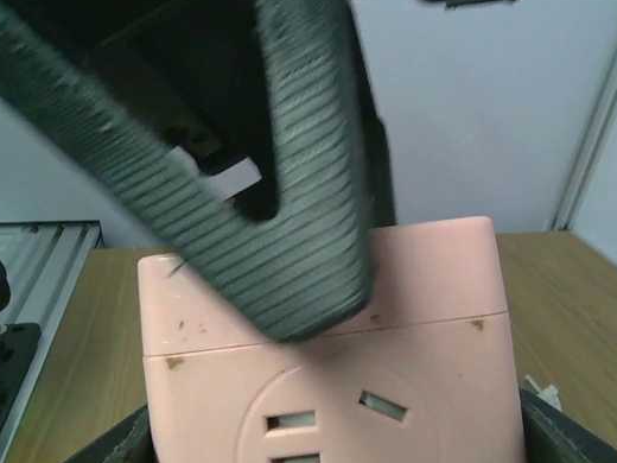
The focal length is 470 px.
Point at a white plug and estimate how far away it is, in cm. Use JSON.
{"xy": [371, 432], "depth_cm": 7.4}
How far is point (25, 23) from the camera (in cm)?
6.2
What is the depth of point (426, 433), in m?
0.075
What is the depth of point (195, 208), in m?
0.061
